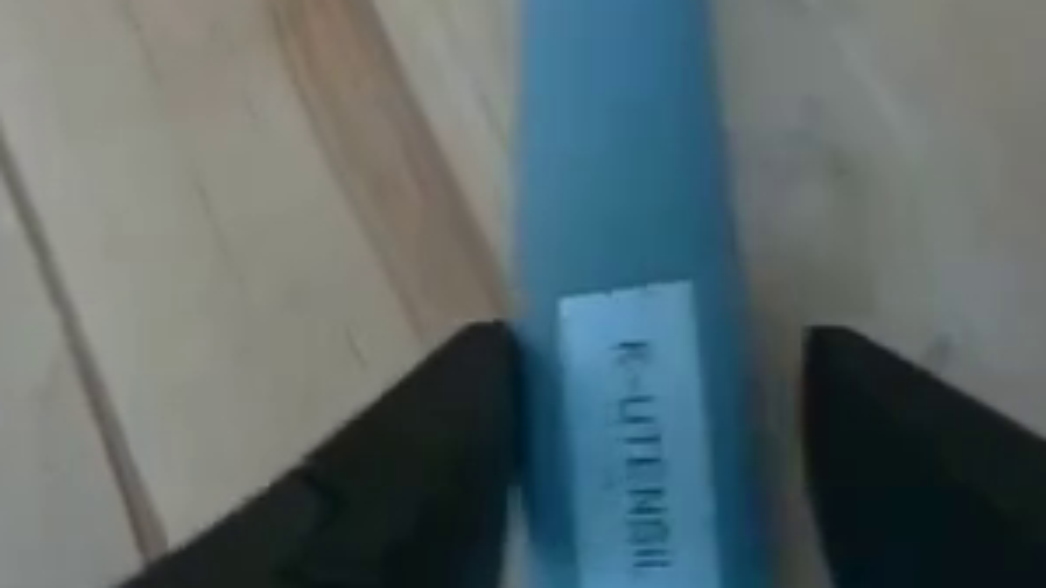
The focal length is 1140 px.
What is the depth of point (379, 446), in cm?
7.9
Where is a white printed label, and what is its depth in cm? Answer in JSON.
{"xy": [627, 453], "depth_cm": 9.3}
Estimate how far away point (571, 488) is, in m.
0.093
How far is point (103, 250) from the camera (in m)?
0.115
